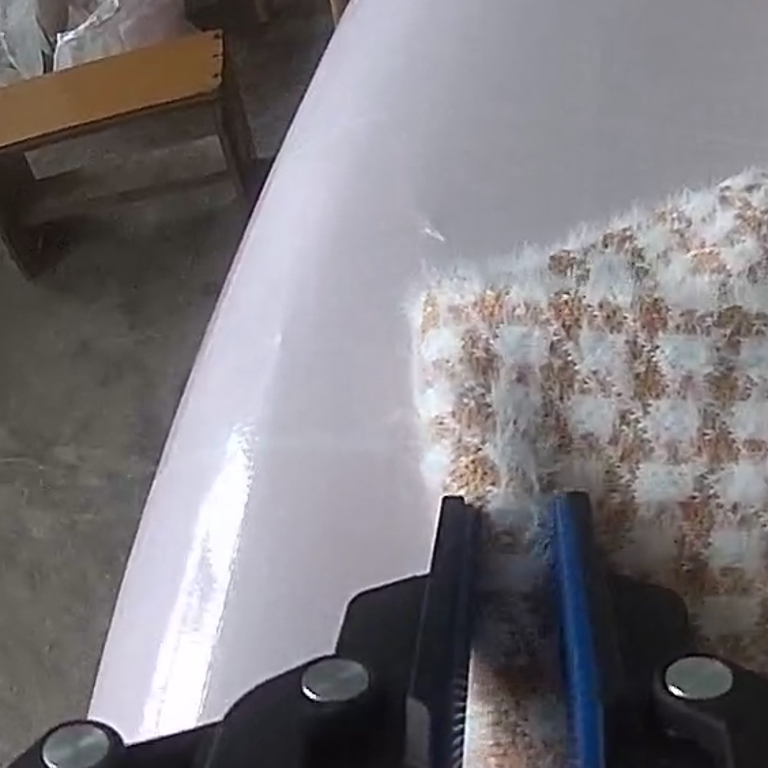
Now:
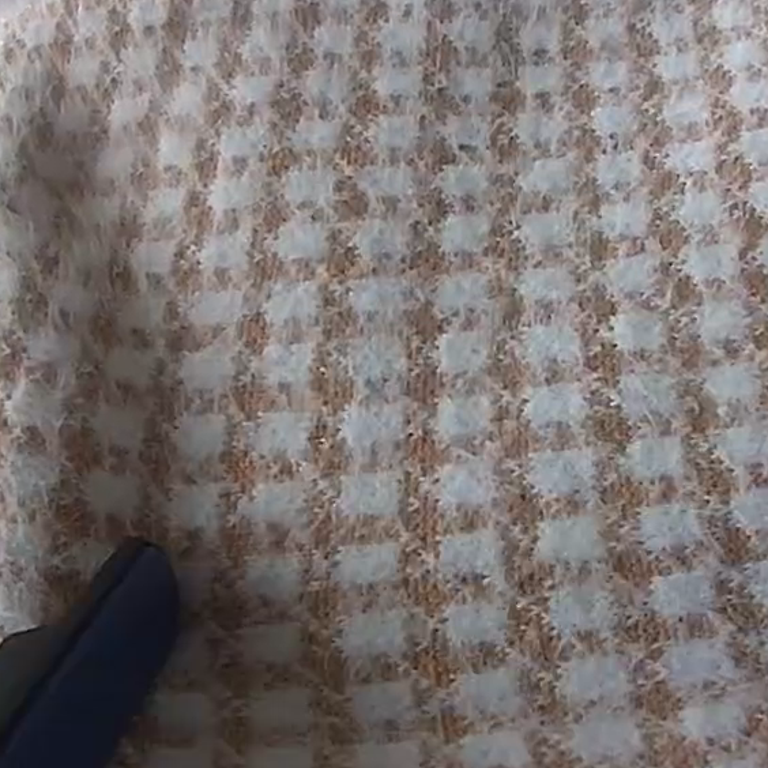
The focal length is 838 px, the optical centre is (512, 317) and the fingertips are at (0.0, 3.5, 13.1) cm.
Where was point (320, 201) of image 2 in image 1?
out of view
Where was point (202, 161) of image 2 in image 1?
out of view
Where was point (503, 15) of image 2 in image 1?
out of view
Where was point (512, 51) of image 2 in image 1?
out of view
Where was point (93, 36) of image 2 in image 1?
[605, 371]
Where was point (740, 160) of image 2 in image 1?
out of view
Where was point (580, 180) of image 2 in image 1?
out of view
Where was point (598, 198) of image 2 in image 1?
out of view
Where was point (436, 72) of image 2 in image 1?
out of view
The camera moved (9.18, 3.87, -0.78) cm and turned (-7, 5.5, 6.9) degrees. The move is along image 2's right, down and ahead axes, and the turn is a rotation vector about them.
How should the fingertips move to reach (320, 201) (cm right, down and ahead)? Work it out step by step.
Match in image 1: out of view, so can't triangulate
Depth by eye ≈ 13.6 cm
Right of the camera = (x − centre x) × depth ÷ focal length = (320 − 512) × 13.6 ÷ 838 = -3.1 cm
Down from the camera = (y − centre y) × depth ÷ focal length = (201 − 317) × 13.6 ÷ 838 = -1.9 cm
From the fingertips = (right, down, depth) − fingertips = (-3.1, -1.9, 13.6) − (0.0, 3.5, 13.1) = (-3.1, -5.4, 0.5) cm
If I closed now, would that point be between the fingertips? no
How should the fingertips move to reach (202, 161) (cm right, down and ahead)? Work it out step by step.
Match in image 1: out of view, so can't triangulate
Depth by eye ≈ 13.9 cm
Right of the camera ≈ -5.5 cm
Down from the camera ≈ -2.8 cm
From the fingertips = (right, down, depth) − fingertips = (-5.5, -2.8, 13.9) − (0.0, 3.5, 13.1) = (-5.5, -6.3, 0.8) cm
If I closed now, would that point be between the fingertips? no
